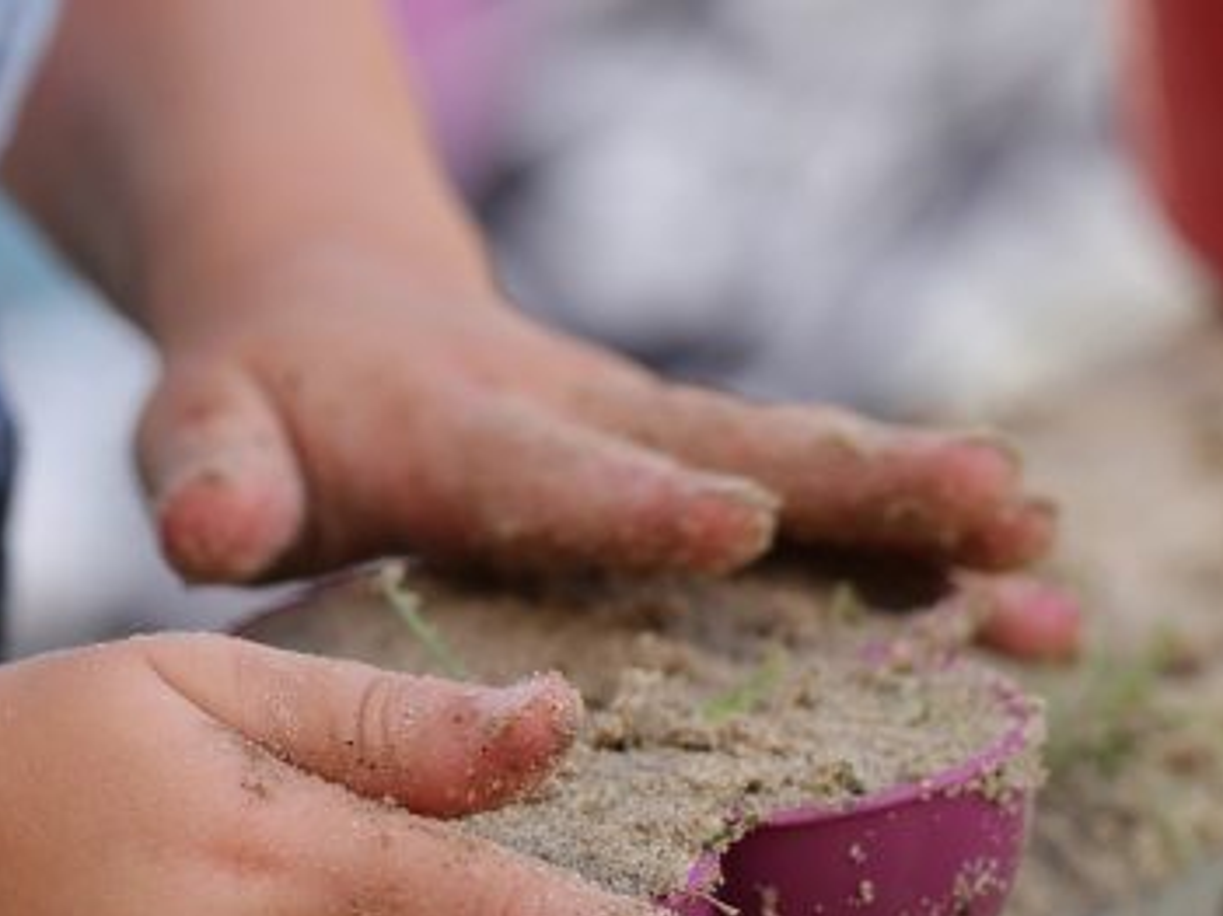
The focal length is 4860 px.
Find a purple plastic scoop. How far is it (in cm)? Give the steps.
Position in the image: (847, 851)
Opposite edges: (246, 634), (1001, 900)
Size in the image = √((1001 - 246)² + (900 - 634)²) = 800 px
Real size ≈ 8.8 cm
Depth = focal length × real size / size in the image = 4860 × 8.8 / 800 = 53.5 cm
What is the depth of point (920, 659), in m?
0.575
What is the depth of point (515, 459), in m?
0.602
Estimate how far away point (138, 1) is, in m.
0.715
